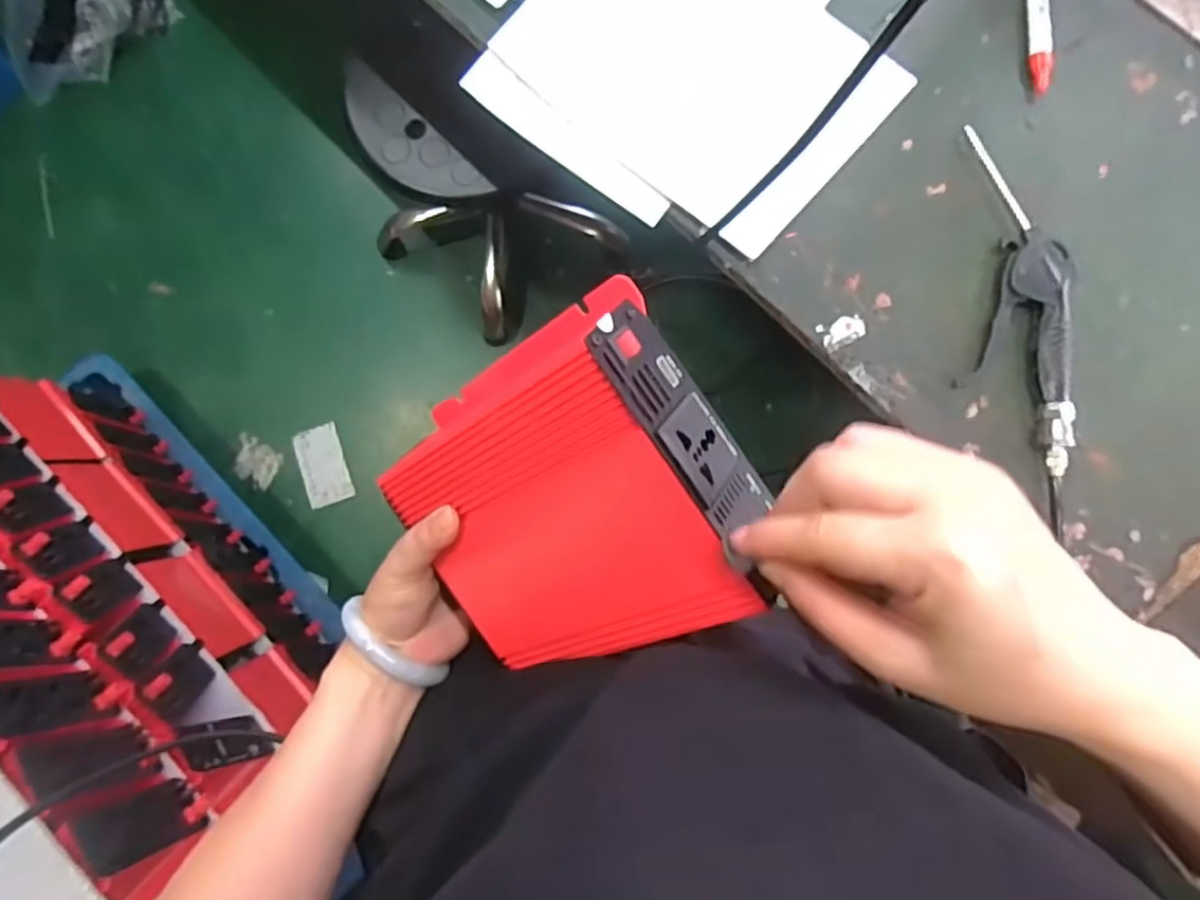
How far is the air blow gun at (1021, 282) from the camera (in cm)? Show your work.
Edges: (966, 125), (1061, 480)
True size ≈ 28.9 cm
Size in pixels = √((1061 - 966)² + (480 - 125)²) = 367 px
Focal length ≈ 720 px
Distance = focal length · true size / size in pixels = 720 · 28.9 / 367 = 56.7 cm
